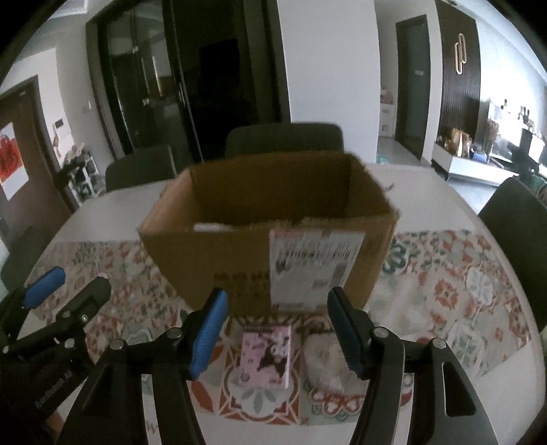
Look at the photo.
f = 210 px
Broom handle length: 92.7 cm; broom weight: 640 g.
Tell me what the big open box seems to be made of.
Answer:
It seems to be made of cardboard.
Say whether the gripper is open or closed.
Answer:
The gripper is open.
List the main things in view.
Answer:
Open box, pink pack, pale pack, patterned tablecloth, dark chairs, doors, gripper fingers
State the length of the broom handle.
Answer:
The broom handle is 92.7 cm long.
does the surface at (106, 252) exceed 0.81 m in distance from the camera
Answer:
No.
